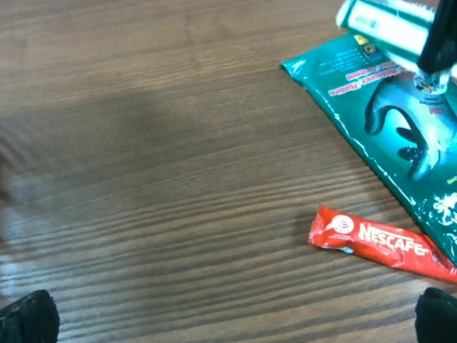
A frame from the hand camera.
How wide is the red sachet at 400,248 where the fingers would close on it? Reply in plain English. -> Measured across, the red sachet at 400,248 comes to 1.1 inches.
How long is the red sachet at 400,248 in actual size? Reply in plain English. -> End to end, the red sachet at 400,248 spans about 4.0 inches.
